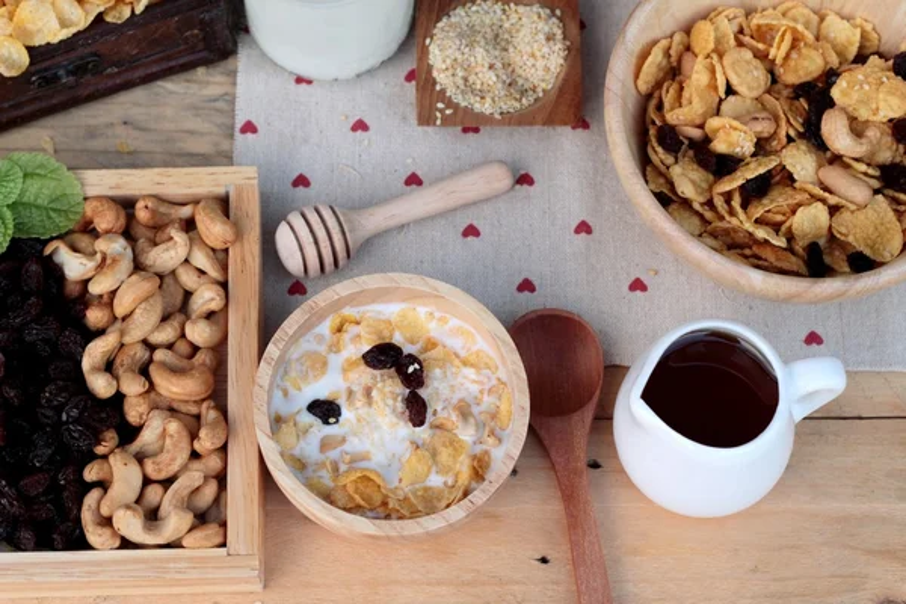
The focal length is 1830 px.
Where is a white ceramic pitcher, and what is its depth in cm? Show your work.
Pixel: (713, 465)
Endpoints: (628, 471), (843, 378)
Span in the image = √((843 - 628)² + (471 - 378)²) = 234 px
True span ≈ 8.6 cm
Distance from the camera = focal length · true span / span in the image = 1830 · 8.6 / 234 = 67.3 cm
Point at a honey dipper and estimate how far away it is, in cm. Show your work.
Pixel: (351, 228)
Endpoints: (278, 252), (511, 171)
Span in the image = √((511 - 278)² + (252 - 171)²) = 247 px
True span ≈ 10.1 cm
Distance from the camera = focal length · true span / span in the image = 1830 · 10.1 / 247 = 74.8 cm
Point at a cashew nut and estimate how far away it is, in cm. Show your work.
Pixel: (151, 529)
Endpoints: (114, 524), (191, 527)
Span in the image = √((191 - 114)² + (527 - 524)²) = 77 px
True span ≈ 2.9 cm
Distance from the camera = focal length · true span / span in the image = 1830 · 2.9 / 77 = 68.9 cm
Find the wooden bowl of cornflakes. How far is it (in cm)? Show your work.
Pixel: (390, 406)
Endpoints: (260, 440), (523, 373)
Span in the image = √((523 - 260)² + (440 - 373)²) = 271 px
True span ≈ 10.5 cm
Distance from the camera = focal length · true span / span in the image = 1830 · 10.5 / 271 = 70.9 cm
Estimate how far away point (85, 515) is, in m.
0.68
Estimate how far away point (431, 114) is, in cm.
79.1
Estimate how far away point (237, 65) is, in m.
0.80
